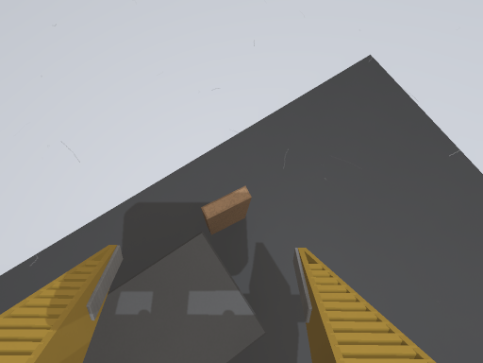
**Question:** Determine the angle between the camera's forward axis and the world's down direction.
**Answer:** 18°

